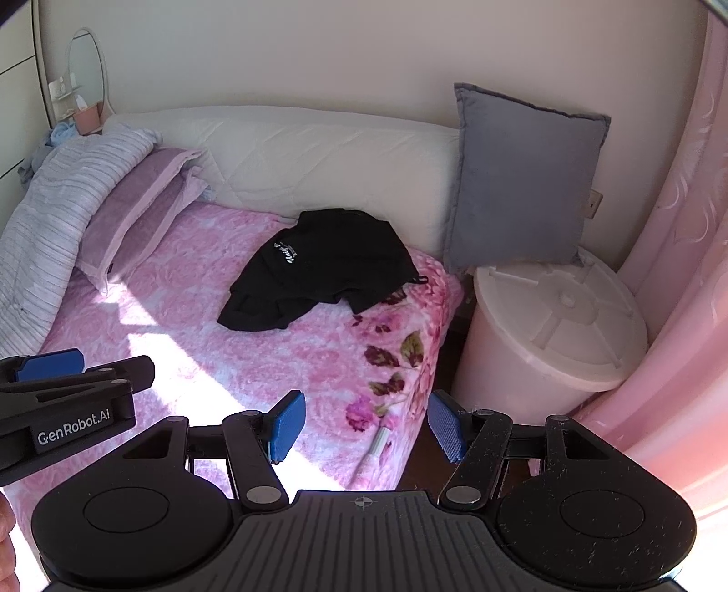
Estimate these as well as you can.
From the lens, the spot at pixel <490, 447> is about 76 millimetres away.
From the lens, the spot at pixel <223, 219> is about 874 millimetres away.
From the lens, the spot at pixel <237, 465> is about 68 millimetres away.
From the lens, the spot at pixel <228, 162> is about 824 millimetres away.
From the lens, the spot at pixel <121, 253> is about 702 millimetres away.
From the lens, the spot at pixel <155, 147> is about 765 millimetres away.
